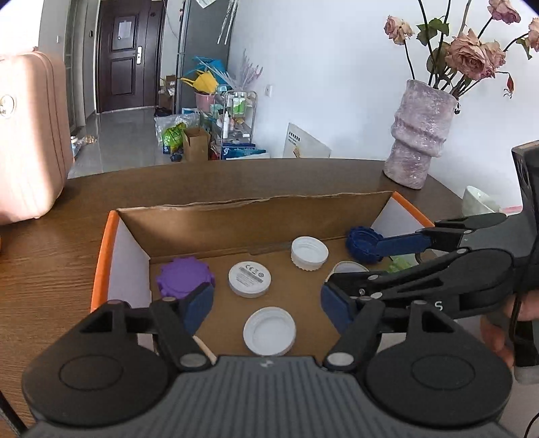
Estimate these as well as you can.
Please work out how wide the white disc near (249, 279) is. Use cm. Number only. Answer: 3.9
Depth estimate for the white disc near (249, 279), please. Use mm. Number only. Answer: 227
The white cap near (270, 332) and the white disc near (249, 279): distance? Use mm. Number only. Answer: 58
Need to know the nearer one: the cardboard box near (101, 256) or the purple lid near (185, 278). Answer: cardboard box
